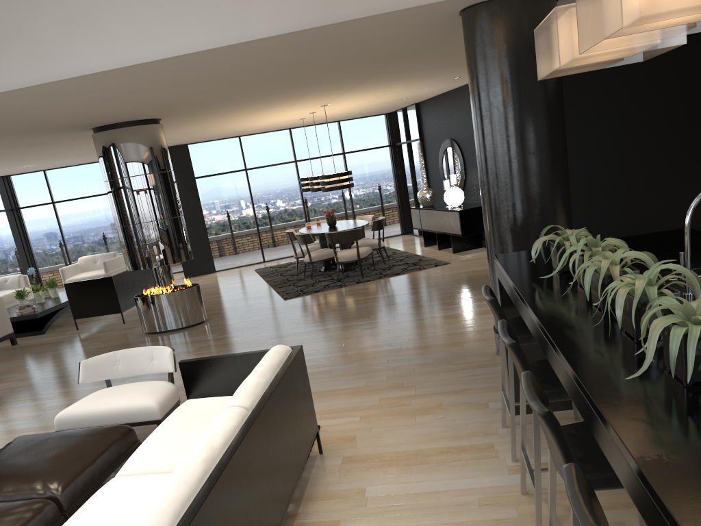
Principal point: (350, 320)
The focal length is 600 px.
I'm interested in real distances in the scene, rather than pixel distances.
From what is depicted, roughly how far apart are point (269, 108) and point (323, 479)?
6.57m

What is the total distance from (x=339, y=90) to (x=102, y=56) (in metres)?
4.05

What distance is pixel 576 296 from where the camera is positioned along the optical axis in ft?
8.60

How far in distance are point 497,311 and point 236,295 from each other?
7307 millimetres

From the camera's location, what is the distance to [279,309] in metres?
8.46

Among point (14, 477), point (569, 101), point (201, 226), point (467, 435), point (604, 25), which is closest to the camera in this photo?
point (604, 25)

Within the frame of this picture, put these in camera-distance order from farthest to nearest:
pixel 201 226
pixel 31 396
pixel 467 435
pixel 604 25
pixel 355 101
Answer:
1. pixel 201 226
2. pixel 355 101
3. pixel 31 396
4. pixel 467 435
5. pixel 604 25

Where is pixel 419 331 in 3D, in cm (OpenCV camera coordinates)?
(72, 11, 627)

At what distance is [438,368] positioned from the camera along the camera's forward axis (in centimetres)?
512

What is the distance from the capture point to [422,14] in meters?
4.40

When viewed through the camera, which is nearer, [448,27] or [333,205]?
[448,27]

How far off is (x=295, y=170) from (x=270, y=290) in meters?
4.25

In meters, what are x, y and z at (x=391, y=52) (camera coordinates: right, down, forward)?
(0.40, -2.57, 5.79)

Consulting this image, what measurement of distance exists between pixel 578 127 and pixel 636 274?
6.77 meters

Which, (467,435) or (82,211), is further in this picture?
(82,211)

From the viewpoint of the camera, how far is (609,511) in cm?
287

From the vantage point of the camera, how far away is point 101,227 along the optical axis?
13587 mm

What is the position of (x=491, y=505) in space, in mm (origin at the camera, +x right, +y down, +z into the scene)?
(717, 938, 3079)

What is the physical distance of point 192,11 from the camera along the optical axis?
14.2ft

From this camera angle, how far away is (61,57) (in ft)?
14.8

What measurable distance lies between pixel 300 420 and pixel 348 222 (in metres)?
7.95

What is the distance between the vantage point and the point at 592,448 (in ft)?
6.68

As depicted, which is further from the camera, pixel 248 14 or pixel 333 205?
pixel 333 205
